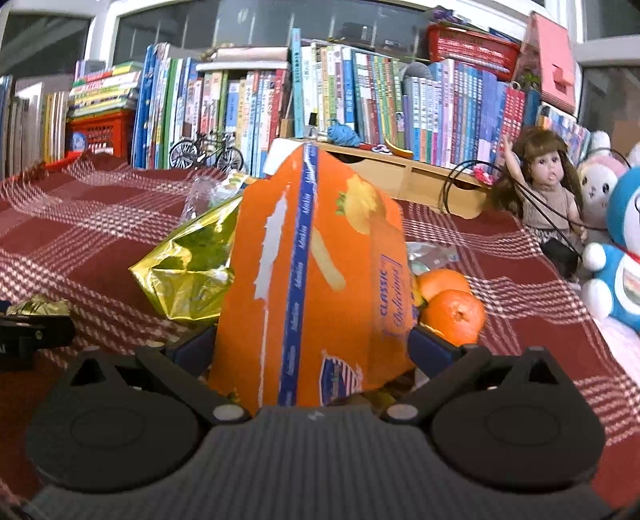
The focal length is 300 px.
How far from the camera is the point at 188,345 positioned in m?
0.097

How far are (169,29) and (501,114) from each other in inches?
40.37

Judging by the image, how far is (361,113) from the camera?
575 mm

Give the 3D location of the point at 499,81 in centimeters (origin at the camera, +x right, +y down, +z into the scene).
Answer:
(38.6, -36.8, 46.7)

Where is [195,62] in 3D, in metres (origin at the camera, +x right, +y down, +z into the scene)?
(-0.270, -0.425, 0.517)

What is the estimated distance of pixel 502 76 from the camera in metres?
0.466

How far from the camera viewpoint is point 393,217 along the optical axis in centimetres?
17.8

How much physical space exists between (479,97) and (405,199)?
0.283m

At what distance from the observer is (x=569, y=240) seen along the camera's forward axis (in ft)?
1.229

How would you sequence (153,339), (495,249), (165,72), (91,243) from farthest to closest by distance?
(165,72) → (495,249) → (91,243) → (153,339)

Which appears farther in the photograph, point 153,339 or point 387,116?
point 387,116

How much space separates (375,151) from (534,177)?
0.314 metres

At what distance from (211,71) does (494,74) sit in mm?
614

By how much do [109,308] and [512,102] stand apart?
73.7cm

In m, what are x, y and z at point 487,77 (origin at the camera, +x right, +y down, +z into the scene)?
(0.357, -0.373, 0.467)

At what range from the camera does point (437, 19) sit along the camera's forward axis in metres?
0.448

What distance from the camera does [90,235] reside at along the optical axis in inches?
10.47

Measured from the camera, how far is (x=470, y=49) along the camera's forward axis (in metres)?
0.461

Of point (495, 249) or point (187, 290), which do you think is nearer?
point (187, 290)

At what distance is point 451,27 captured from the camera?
1.465 ft

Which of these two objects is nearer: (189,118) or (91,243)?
(91,243)

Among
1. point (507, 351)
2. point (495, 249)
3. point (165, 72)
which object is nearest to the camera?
point (507, 351)

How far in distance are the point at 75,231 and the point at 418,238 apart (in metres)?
0.444
